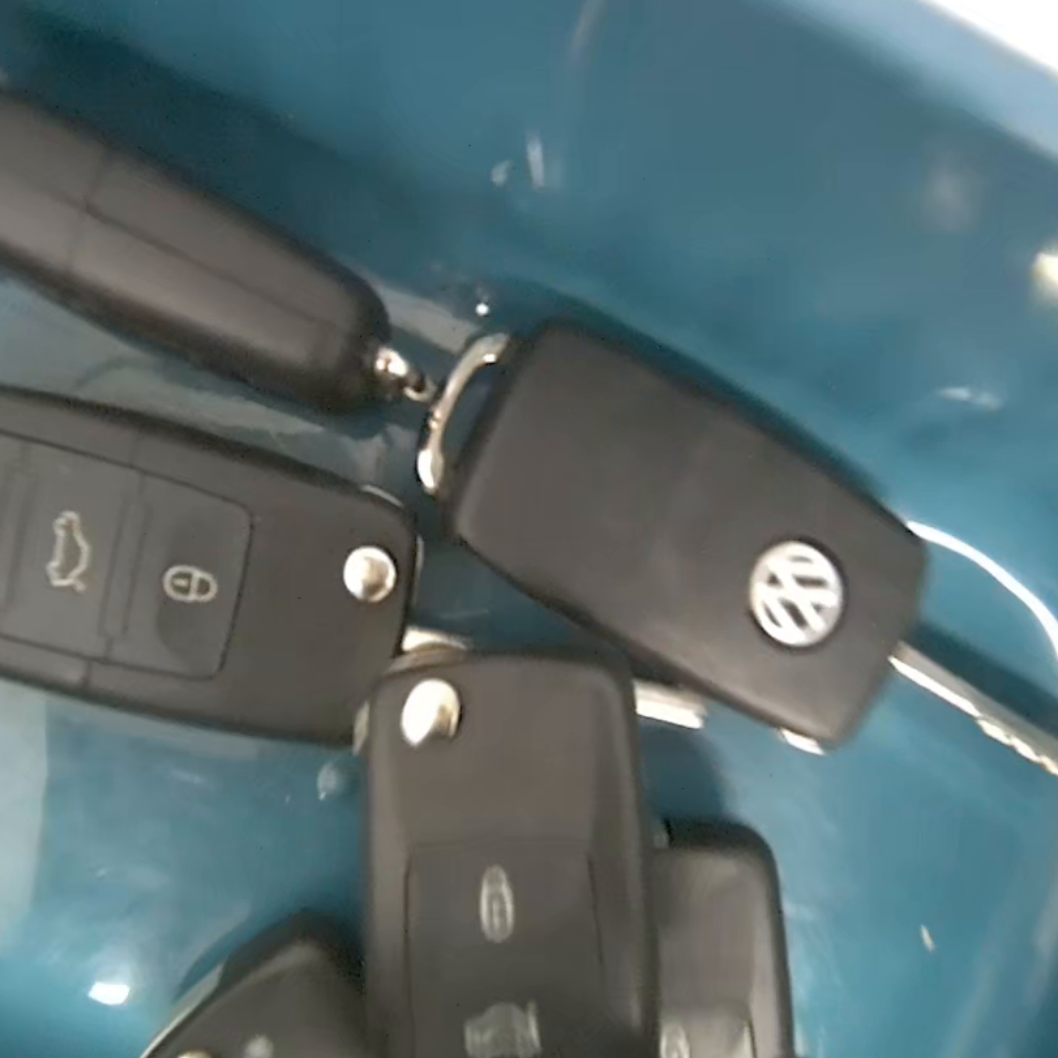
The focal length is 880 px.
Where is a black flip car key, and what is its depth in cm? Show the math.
Position in the image: (101, 552)
Opposite edges: (76, 694), (145, 418)
Span in pixels = √((145 − 76)² + (694 − 418)²) = 284 px
Physical span ≈ 3.1 cm
Depth = focal length × physical span ÷ span in pixels = 880 × 3.1 ÷ 284 = 9.6 cm
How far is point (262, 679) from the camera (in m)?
0.104
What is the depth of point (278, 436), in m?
0.116
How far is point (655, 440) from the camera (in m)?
0.106
